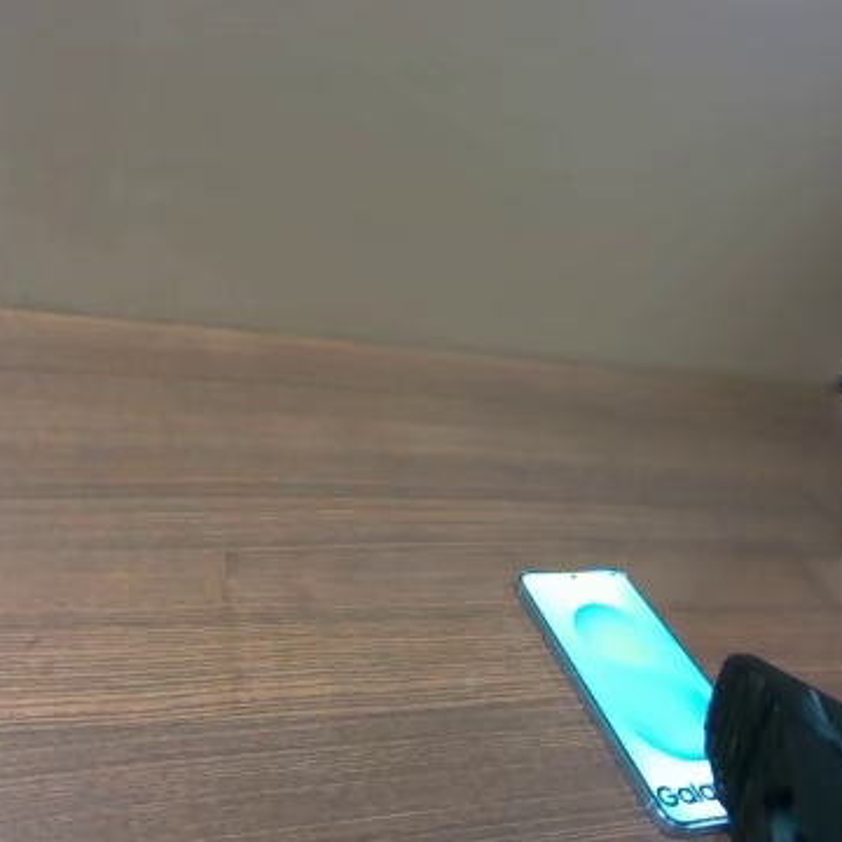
Could you work out how far sideways the hand needs to shift to line up with the phone? Round it.
14 centimetres to the right

what's the forward distance to the phone from the fingertips along the gripper's axis
Round it.
19 centimetres

